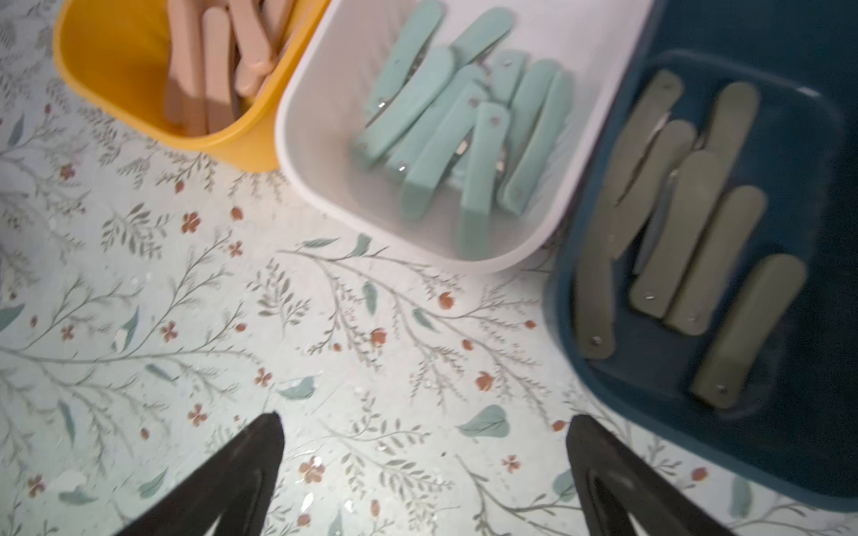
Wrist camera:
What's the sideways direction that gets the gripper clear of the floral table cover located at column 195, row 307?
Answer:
Right.
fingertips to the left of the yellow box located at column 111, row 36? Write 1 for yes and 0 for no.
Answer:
0
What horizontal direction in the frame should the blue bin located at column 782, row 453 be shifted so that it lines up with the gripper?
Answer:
Left.
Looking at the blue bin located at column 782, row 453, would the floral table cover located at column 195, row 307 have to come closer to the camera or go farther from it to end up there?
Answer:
Closer.
